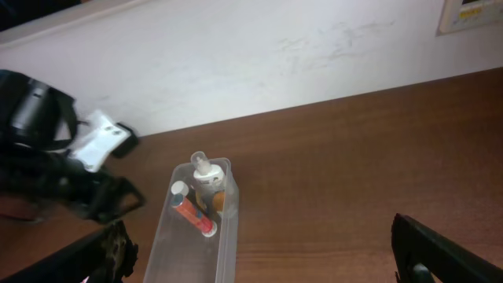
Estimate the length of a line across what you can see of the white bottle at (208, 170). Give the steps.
Actual span ≈ 5.1 cm
Edge pixels: (198, 181), (215, 164)
Span in the image = sqrt((215 - 198)^2 + (181 - 164)^2) = 24 px
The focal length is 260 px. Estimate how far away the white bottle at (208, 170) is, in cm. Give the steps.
Distance = focal length * actual span / span in the image = 260 * 5.1 / 24 = 55.2 cm
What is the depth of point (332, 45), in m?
0.592
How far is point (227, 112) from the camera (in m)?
0.757
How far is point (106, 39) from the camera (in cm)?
59.5
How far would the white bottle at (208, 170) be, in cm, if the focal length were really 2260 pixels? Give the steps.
Distance = focal length * actual span / span in the image = 2260 * 5.1 / 24 = 480.2 cm
